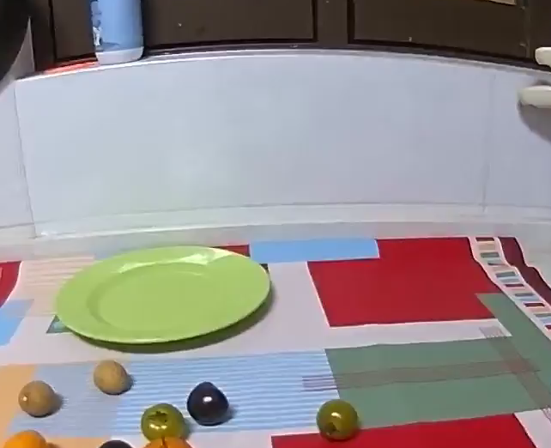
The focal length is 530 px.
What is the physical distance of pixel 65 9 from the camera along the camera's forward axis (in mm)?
607

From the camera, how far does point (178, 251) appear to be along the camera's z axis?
0.612 m

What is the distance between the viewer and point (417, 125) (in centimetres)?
62.9

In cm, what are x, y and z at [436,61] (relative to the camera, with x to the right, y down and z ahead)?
(19.5, -20.5, 60.9)

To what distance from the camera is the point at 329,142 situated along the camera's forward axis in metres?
0.628

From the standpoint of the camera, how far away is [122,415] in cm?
35.6

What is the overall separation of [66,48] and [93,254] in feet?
0.896

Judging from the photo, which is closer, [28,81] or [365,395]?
[365,395]

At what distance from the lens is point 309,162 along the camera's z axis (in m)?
0.634

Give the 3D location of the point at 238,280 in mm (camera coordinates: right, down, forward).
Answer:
(-39, 58, 549)

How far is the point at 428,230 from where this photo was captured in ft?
2.155

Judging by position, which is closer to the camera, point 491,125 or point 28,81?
point 28,81

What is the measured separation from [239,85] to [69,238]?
27.5cm

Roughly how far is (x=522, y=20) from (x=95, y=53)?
0.573 meters

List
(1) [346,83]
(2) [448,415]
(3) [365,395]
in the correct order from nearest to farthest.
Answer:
1. (2) [448,415]
2. (3) [365,395]
3. (1) [346,83]

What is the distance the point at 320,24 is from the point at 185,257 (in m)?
0.340

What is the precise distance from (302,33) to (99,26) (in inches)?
9.77

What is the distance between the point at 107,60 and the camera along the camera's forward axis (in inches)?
23.05

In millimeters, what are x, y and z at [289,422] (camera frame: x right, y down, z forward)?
(11, 138, 351)

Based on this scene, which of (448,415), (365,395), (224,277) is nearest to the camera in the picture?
(448,415)

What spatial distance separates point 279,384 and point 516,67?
532 millimetres

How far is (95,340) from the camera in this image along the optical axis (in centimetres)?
45.9
